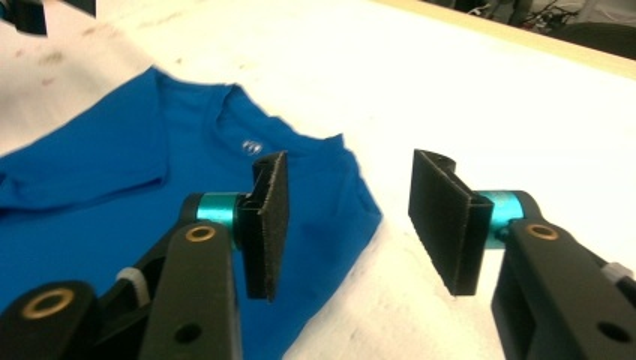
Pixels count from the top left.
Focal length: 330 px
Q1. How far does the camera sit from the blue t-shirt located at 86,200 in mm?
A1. 229 millimeters

